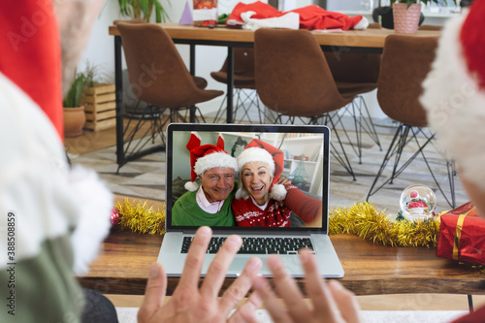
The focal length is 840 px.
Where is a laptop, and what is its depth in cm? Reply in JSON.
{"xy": [296, 170], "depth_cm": 185.2}
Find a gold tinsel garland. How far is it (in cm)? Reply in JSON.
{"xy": [338, 225], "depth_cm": 187.8}
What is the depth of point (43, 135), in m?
0.943
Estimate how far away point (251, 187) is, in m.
1.832
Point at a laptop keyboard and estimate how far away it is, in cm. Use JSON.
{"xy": [257, 244], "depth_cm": 176.8}
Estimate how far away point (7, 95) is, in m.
0.934
